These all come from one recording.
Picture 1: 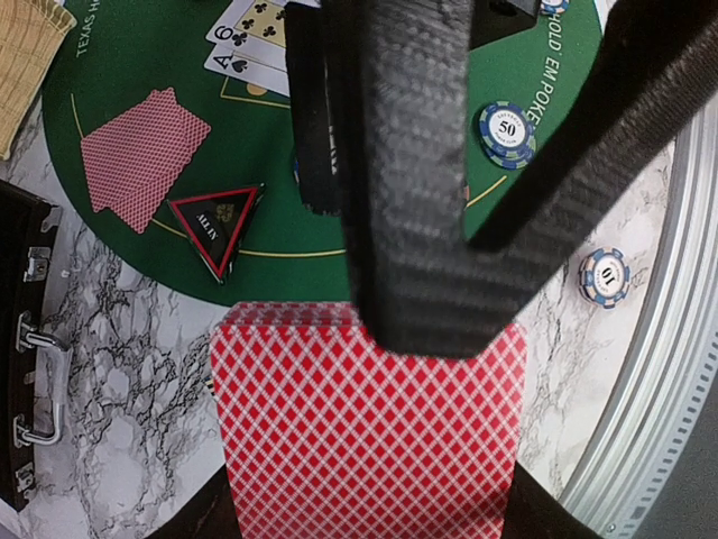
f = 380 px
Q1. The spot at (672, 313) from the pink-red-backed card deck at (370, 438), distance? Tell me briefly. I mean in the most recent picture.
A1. About 12.3 in.

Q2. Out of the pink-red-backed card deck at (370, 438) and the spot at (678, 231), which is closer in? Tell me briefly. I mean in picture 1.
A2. The pink-red-backed card deck at (370, 438) sits closer.

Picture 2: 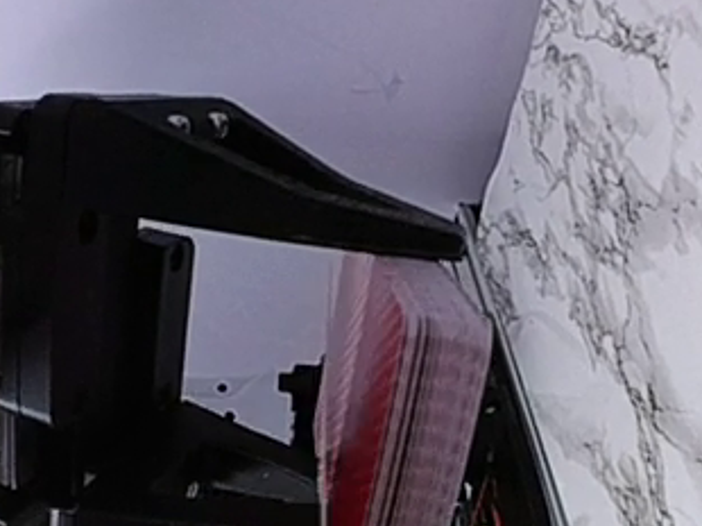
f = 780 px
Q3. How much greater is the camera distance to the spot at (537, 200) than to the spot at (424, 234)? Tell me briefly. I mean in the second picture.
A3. 13.6 in, approximately.

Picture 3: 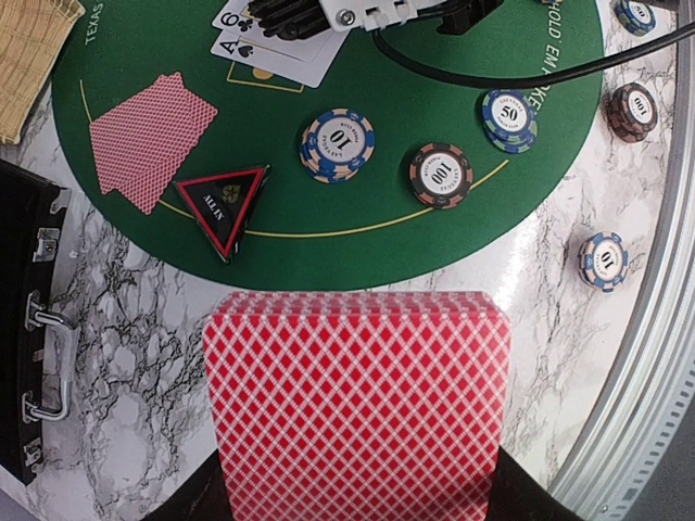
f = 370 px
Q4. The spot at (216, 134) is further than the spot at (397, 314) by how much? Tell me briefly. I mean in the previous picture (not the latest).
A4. The spot at (216, 134) is 2.1 in farther back.

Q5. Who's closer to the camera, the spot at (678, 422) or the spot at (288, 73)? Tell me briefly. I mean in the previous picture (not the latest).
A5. The spot at (678, 422) is closer.

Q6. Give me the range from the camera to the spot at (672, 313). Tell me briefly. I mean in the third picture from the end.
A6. 9.7 in.

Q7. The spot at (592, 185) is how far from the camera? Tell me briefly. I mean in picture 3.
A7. About 8.9 in.

